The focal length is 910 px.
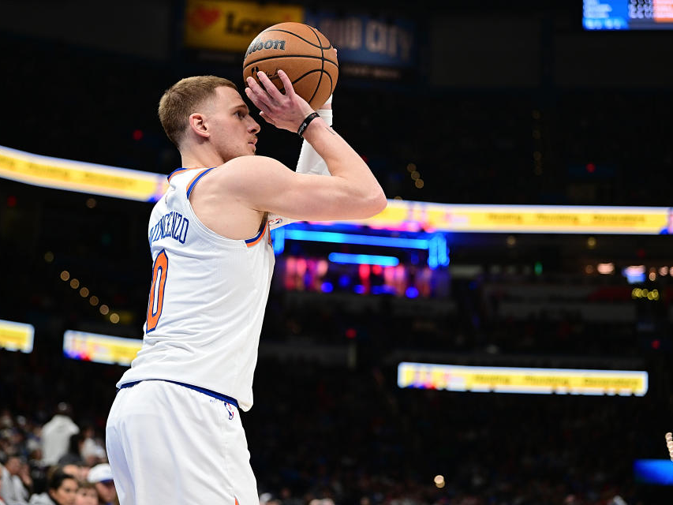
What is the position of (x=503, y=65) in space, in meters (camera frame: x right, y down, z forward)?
(5.51, -6.18, 30.01)

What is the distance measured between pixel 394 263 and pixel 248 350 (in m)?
27.6

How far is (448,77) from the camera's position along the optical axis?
3009 centimetres

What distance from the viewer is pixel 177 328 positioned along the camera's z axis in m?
2.70

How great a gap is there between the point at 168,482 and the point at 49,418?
16.9m

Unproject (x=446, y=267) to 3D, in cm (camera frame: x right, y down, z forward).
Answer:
(355, 47, 2926)

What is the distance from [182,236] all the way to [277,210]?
313mm

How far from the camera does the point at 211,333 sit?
2.69 metres

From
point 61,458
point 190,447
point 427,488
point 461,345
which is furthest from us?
point 461,345

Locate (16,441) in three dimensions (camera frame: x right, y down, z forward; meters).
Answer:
(-4.41, 2.61, 12.47)

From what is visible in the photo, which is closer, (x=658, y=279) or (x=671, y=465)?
(x=671, y=465)

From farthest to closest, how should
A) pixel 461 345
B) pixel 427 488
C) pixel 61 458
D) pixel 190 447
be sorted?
pixel 461 345
pixel 427 488
pixel 61 458
pixel 190 447

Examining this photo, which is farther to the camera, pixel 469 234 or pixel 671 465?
pixel 469 234

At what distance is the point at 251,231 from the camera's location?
2795 millimetres

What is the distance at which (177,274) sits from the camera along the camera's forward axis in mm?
2774

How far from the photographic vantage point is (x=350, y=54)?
27.7 meters

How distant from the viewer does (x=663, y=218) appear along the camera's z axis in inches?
1021

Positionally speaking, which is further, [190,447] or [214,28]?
[214,28]

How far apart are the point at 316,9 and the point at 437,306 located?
384 inches

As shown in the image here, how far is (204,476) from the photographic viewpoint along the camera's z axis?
2.53 meters

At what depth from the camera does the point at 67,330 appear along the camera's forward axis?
22.7 m

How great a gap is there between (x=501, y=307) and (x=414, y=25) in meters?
9.35

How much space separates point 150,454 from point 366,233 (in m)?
26.0
